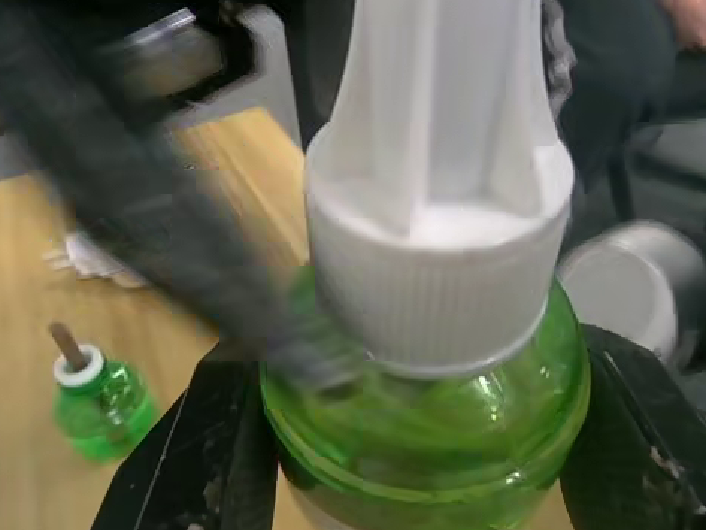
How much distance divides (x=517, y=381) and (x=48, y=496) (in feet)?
0.894

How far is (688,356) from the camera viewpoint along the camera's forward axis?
12.71 inches

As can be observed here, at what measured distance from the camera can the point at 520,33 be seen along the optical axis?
0.168ft

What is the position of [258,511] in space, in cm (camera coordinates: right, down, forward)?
(-1.1, 2.9, 6.7)

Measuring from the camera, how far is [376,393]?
6.2 cm

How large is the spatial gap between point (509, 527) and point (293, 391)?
0.105 ft

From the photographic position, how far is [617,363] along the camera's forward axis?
7.0 cm

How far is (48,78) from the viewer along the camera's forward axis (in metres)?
0.070

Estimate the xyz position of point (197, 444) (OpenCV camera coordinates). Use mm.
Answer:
(-17, 19, 62)

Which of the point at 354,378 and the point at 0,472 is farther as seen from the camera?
the point at 0,472

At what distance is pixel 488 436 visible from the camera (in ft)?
0.203

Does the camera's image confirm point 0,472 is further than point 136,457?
Yes

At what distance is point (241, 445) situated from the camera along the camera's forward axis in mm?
63

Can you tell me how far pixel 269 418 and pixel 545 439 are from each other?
0.032 metres

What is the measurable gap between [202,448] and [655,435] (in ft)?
0.158

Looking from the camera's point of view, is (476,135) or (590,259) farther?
(590,259)

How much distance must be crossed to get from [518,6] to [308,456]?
0.166 feet

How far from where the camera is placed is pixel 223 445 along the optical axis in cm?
6.2

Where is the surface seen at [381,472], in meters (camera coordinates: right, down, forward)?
(0.003, 0.022, 0.062)

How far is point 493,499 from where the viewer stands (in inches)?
2.52

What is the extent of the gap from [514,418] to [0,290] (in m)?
0.392
